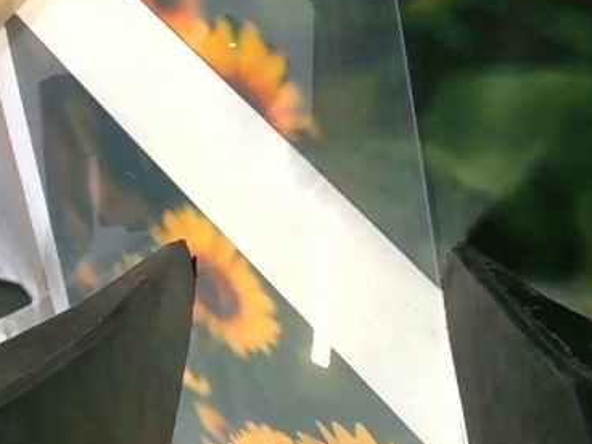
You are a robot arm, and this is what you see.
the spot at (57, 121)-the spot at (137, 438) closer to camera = the spot at (137, 438)
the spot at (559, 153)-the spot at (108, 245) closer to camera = the spot at (559, 153)
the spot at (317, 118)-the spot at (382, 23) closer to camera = the spot at (382, 23)
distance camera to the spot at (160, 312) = 11.8 centimeters
